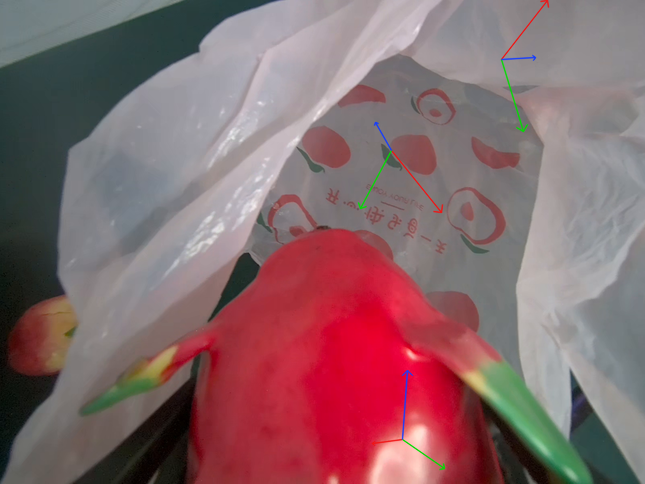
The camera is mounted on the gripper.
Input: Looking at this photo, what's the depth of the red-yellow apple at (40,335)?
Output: approximately 19.2 centimetres
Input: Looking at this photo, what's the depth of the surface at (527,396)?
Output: approximately 5.8 centimetres
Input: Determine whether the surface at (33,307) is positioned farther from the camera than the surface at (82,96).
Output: nope
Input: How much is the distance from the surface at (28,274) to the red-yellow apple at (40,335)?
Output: approximately 8.1 centimetres
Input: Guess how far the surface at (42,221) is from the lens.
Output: approximately 25.3 centimetres
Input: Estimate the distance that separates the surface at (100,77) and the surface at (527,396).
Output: approximately 41.7 centimetres
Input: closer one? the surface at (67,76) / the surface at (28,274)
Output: the surface at (28,274)
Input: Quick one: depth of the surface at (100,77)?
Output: approximately 29.8 centimetres
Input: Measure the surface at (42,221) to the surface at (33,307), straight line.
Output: approximately 9.0 centimetres
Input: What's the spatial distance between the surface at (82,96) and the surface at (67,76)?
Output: approximately 2.9 centimetres
